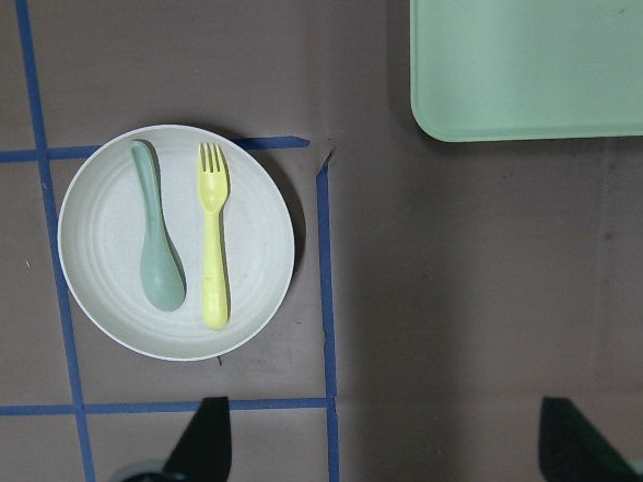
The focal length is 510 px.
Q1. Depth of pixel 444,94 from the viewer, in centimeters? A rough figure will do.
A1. Somewhere near 43 cm.

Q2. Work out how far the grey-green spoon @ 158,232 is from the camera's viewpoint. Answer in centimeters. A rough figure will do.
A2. It's roughly 46 cm from the lens.

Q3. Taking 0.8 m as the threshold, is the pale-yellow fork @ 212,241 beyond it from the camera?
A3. no

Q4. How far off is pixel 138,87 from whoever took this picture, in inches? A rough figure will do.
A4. It's roughly 18 in from the lens.

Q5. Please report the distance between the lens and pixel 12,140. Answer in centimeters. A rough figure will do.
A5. Somewhere near 46 cm.

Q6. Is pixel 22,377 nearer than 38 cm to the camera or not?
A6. no

